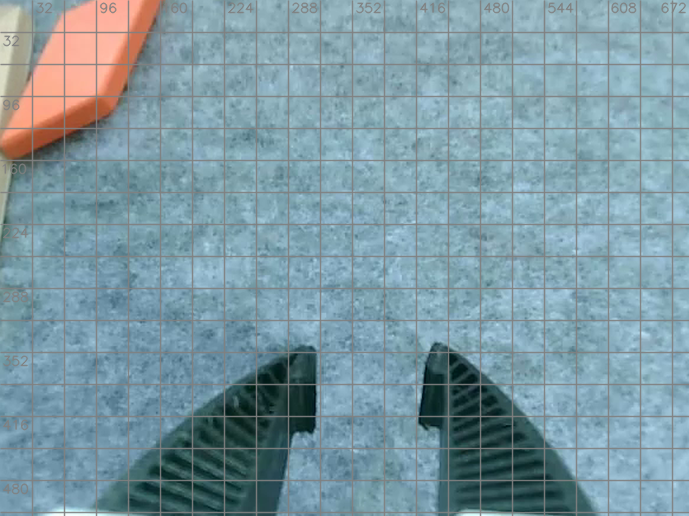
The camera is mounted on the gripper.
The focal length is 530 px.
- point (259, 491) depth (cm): 8.7
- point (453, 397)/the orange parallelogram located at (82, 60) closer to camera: point (453, 397)
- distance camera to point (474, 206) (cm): 15.6
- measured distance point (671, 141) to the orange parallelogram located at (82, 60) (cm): 18.0
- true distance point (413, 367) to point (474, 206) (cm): 5.0
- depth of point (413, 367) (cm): 14.5
